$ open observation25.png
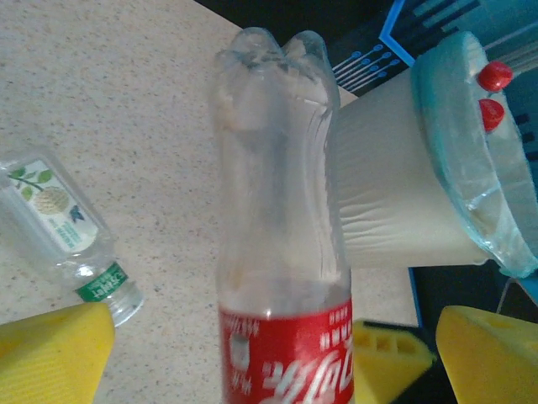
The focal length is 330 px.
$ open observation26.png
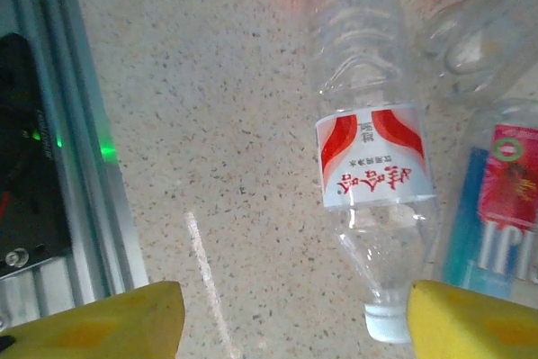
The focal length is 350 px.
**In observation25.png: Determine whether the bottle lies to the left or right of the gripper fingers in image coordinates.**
left

